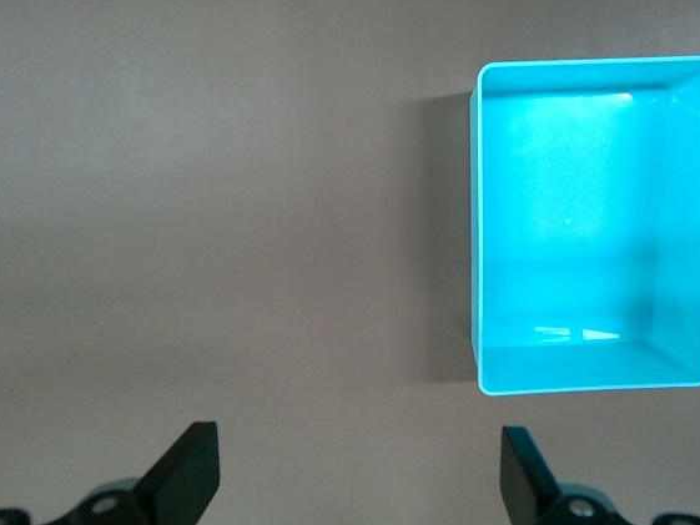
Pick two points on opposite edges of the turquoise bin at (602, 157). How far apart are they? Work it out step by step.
Actual span ≈ 31.4 cm
Opposite edges: (606, 58), (608, 387)
Span in pixels = √((608 − 606)² + (387 − 58)²) = 329 px
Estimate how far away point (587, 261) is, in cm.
56.2
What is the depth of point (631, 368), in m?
0.512
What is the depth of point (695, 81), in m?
0.494
